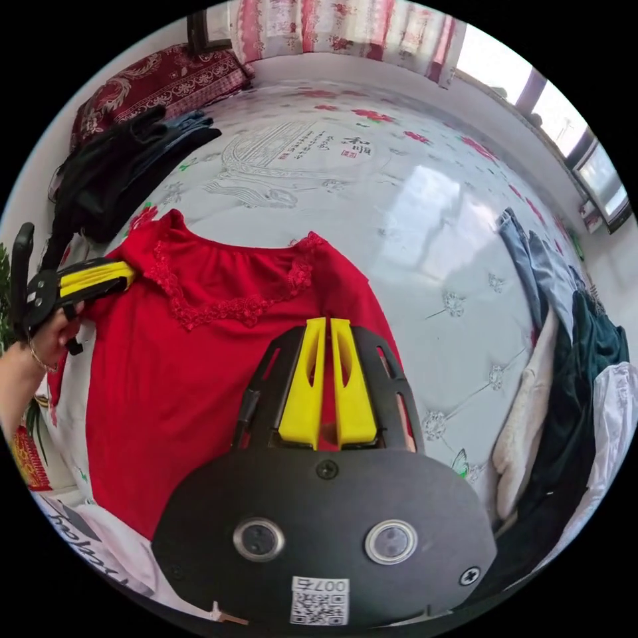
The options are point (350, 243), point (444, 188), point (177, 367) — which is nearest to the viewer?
point (177, 367)

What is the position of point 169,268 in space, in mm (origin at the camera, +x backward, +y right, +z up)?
(-189, -196, 74)

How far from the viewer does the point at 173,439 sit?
0.142m

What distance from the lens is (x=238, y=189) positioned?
242mm

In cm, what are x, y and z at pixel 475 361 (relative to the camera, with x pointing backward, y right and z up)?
(-18.8, 20.0, -4.7)

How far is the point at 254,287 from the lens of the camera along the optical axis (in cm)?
19.3

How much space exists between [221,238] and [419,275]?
26.4cm

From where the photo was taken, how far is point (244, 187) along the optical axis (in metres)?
0.244

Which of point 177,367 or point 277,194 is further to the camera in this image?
point 277,194

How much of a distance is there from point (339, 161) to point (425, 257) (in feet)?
0.811

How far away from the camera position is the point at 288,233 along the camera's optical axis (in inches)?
8.65

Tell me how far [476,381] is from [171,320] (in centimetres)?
37.9

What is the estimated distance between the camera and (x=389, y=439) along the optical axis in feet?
0.180

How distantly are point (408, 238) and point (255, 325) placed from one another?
229 mm

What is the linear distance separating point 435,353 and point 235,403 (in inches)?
8.66

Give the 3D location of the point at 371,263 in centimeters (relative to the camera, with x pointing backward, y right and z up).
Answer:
(-21.3, 6.1, 7.4)

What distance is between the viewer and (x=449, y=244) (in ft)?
0.761

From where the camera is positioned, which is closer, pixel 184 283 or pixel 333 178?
pixel 184 283

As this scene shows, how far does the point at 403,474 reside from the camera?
4.1 centimetres

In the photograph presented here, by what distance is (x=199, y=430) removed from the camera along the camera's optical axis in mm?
149

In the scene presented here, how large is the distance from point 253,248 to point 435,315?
0.766ft

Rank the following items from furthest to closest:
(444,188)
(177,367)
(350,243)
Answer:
(444,188)
(350,243)
(177,367)

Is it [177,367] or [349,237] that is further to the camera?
[349,237]
